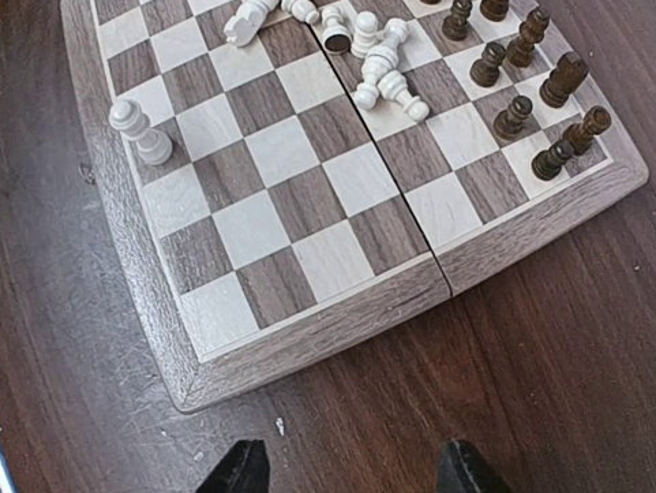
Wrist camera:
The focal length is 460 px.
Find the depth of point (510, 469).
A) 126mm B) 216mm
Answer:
B) 216mm
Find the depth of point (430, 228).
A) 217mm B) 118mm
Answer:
A) 217mm
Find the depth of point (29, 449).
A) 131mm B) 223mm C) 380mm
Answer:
B) 223mm
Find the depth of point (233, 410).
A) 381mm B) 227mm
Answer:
B) 227mm
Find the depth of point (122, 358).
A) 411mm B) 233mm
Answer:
B) 233mm
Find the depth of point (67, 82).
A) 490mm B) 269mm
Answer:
B) 269mm
